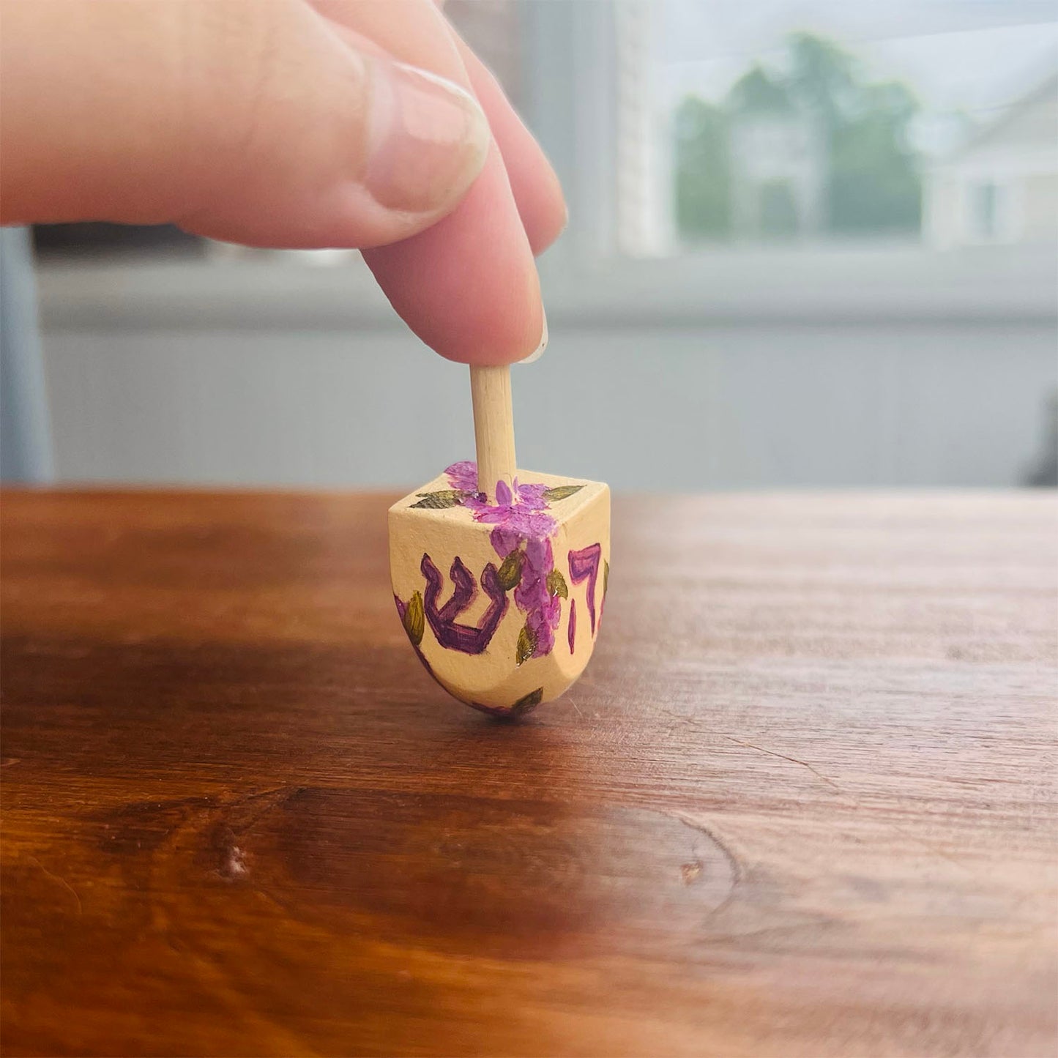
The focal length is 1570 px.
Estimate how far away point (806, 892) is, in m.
0.14
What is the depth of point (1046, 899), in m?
0.14
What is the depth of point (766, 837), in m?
0.14
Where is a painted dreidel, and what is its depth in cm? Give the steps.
Position in the image: (501, 567)
Edge pixels: (491, 367), (510, 713)
Apparent span = √((510 - 491)² + (713 - 367)²) = 347 px
True span ≈ 3.7 cm
Depth = focal length · true span / apparent span = 1570 · 3.7 / 347 = 16.7 cm
